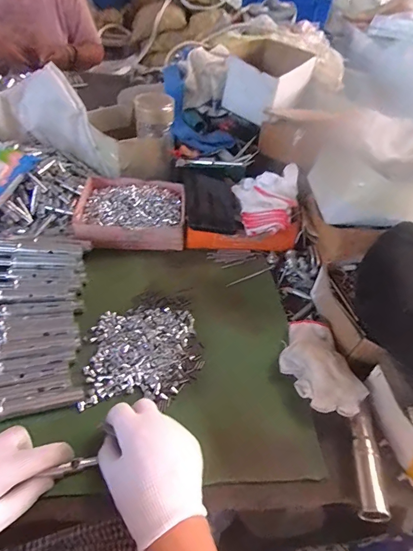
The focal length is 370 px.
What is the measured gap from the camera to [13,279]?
512 mm

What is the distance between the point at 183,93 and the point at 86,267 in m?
0.447

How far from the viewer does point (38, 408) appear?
1.330ft

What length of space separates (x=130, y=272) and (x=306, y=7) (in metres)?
1.185

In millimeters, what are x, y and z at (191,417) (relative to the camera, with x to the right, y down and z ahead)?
(-17, 161, 417)

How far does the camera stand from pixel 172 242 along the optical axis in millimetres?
600

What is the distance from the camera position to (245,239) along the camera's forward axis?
0.597m

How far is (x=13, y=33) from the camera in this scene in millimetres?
1641

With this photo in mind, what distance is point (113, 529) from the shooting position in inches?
17.91

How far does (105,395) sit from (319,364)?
0.250m

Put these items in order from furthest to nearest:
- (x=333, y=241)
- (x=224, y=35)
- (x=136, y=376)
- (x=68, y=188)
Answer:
(x=224, y=35)
(x=68, y=188)
(x=333, y=241)
(x=136, y=376)

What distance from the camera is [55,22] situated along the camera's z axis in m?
1.407

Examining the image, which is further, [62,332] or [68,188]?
[68,188]

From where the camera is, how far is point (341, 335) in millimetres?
456

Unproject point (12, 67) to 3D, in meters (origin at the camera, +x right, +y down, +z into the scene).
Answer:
(-0.632, -0.678, 1.178)

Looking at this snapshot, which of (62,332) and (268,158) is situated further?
(268,158)

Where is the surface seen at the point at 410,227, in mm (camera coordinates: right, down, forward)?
(248, -58, 444)

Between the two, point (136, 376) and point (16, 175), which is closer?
point (136, 376)

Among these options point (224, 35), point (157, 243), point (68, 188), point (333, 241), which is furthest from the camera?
point (224, 35)

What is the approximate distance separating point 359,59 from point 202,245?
1.161 meters

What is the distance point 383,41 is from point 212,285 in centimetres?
126.0

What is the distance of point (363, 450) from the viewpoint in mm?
386

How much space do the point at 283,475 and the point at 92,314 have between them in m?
0.310
